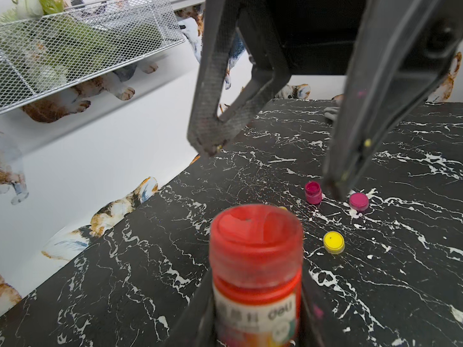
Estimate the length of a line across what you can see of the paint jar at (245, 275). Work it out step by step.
Physical span ≈ 2.9 cm
Edge pixels: (212, 275), (301, 275)
Span in the image = 301 - 212 = 89 px
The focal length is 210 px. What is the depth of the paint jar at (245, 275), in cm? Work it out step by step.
Distance = focal length · physical span / span in the image = 210 · 2.9 / 89 = 6.8 cm
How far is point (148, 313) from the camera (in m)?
0.36
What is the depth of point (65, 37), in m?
0.39
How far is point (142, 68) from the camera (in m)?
0.61
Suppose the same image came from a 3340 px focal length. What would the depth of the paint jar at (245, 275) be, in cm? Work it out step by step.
Distance = focal length · physical span / span in the image = 3340 · 2.9 / 89 = 108.8 cm
